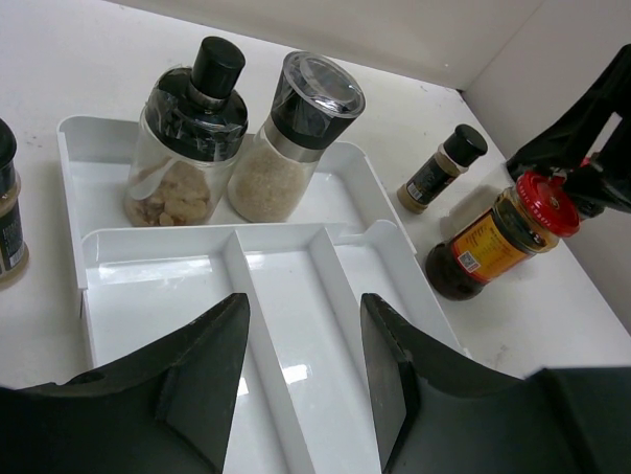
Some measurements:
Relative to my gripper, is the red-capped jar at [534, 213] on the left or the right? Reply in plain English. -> The red-capped jar at [534, 213] is positioned to the gripper's right.
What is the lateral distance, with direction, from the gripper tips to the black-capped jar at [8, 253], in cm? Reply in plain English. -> The lateral move that lines the hand up with the black-capped jar at [8, 253] is 16.3 cm left.
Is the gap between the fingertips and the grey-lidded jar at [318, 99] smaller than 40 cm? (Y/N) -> Y.
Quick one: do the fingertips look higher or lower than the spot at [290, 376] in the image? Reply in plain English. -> In the image, the fingertips appear higher than the spot at [290, 376].
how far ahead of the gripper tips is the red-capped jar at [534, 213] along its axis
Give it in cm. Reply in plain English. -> The approach depth from the fingertips to the red-capped jar at [534, 213] is about 15.3 cm.
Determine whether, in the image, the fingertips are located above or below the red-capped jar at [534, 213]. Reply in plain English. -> In the image, the fingertips are below the red-capped jar at [534, 213].
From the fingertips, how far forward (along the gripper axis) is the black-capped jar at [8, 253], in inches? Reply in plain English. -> In the pointing direction, the distance still to close between the jaws and the black-capped jar at [8, 253] is 2.3 in.
